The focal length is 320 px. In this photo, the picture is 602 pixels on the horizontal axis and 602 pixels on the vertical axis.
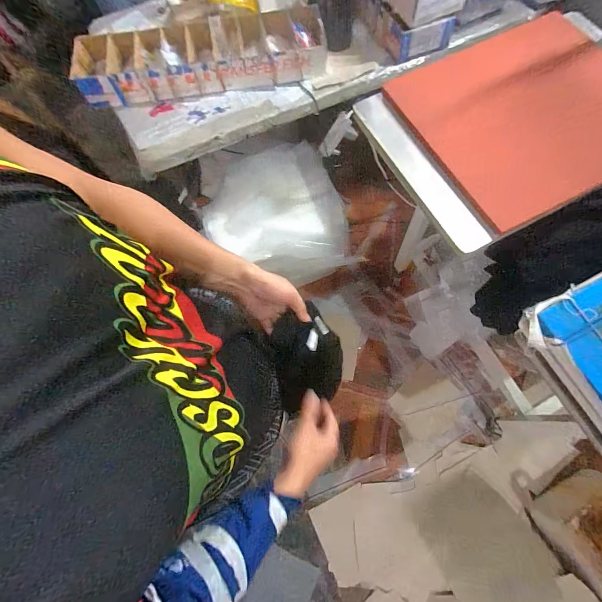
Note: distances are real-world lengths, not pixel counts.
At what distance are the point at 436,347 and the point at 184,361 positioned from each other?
98.5cm

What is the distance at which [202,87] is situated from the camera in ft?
2.971

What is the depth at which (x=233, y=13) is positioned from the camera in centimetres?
93.1

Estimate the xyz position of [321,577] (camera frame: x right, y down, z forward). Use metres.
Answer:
(0.082, 1.003, 1.166)

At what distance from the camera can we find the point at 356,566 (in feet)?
3.998

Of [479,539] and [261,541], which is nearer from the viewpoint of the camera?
[261,541]

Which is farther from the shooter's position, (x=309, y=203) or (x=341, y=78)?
(x=309, y=203)

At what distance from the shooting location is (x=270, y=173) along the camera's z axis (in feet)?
4.403

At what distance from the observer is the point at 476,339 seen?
3.321 feet

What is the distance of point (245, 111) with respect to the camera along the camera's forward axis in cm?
88.3

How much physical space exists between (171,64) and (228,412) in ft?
3.087

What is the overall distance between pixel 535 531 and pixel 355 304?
106.7 centimetres

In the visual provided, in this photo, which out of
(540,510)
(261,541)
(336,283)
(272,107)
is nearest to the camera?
(261,541)

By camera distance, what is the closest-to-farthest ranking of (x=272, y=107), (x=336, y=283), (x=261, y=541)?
(x=261, y=541) → (x=272, y=107) → (x=336, y=283)

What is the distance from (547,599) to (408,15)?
70.02 inches

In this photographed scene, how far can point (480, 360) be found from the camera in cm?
133.0

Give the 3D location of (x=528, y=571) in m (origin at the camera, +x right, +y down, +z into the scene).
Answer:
(0.770, 0.911, 1.020)

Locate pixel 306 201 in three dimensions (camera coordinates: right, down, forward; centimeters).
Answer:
(3.4, -41.3, 135.2)

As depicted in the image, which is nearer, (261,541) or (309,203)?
(261,541)

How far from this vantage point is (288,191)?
135.7 centimetres

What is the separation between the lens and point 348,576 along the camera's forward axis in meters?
1.205

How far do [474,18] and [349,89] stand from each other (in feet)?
1.445

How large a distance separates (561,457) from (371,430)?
738 millimetres
